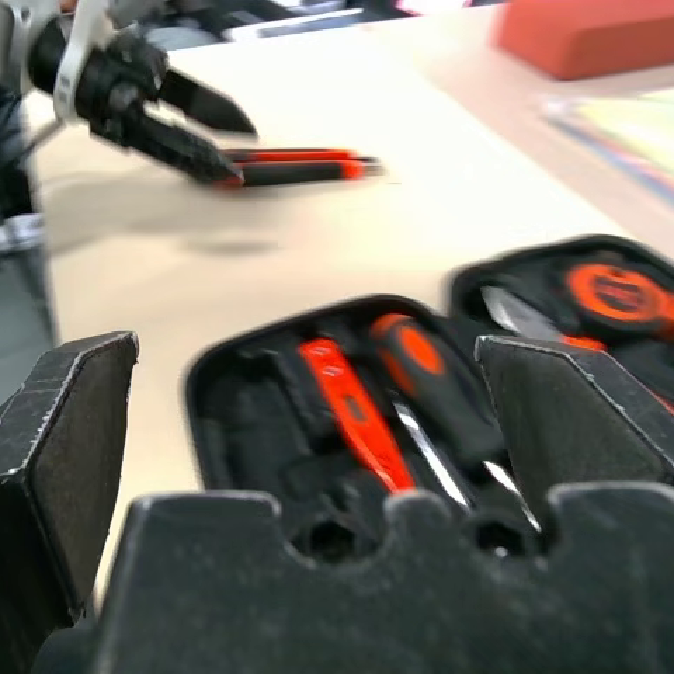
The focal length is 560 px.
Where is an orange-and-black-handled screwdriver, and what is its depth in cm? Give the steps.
Pixel: (364, 428)
Edge pixels: (338, 427), (375, 406)
Apparent size = √((375 - 338)² + (427 - 406)²) = 43 px
Physical size ≈ 2.0 cm
Distance from the camera = focal length · physical size / apparent size = 560 · 2.0 / 43 = 26.0 cm
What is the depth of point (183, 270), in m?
0.352
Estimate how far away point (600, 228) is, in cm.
37.8
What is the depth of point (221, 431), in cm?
25.5
